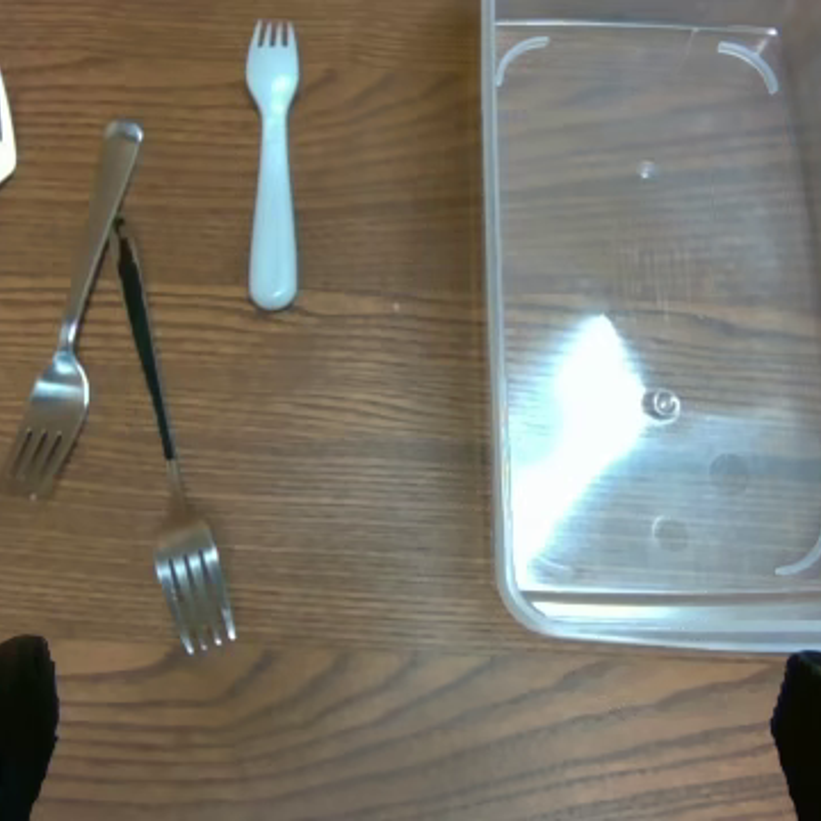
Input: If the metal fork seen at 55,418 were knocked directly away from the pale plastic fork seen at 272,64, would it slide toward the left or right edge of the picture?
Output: Left.
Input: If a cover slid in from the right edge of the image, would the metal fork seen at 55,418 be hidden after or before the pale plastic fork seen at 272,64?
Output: After.
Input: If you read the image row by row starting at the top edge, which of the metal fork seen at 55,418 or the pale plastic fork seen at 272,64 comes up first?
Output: The pale plastic fork.
